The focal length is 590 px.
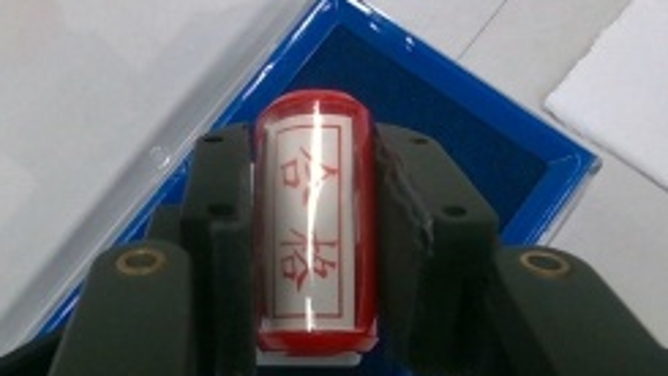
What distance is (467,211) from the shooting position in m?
0.09

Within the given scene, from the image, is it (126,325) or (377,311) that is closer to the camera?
(126,325)

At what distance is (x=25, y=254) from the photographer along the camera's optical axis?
6.12 inches

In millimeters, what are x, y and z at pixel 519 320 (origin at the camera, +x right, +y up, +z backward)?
(22, -16, -72)

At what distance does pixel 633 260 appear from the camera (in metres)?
0.17

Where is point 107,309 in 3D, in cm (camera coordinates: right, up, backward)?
(-2.7, -1.4, -6.7)

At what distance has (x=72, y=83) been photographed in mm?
170

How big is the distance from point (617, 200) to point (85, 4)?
16.4 centimetres

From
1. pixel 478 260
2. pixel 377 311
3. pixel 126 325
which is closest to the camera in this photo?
pixel 126 325

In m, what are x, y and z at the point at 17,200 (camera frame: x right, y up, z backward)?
(-0.090, -0.003, -0.160)

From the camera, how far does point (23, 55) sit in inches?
6.75

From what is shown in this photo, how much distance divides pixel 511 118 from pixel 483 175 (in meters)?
0.02

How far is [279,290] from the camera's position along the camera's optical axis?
10.1 cm

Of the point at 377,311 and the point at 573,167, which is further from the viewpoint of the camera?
the point at 573,167

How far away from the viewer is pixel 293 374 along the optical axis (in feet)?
0.45

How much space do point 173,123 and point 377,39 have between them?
0.202 feet

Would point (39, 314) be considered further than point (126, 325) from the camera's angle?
Yes

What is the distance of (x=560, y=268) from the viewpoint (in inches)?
3.23

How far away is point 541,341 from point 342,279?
0.135ft

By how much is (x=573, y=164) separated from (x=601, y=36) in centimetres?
5.0

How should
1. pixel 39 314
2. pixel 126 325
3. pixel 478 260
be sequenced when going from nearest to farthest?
pixel 126 325
pixel 478 260
pixel 39 314

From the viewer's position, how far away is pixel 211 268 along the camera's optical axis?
8.3cm
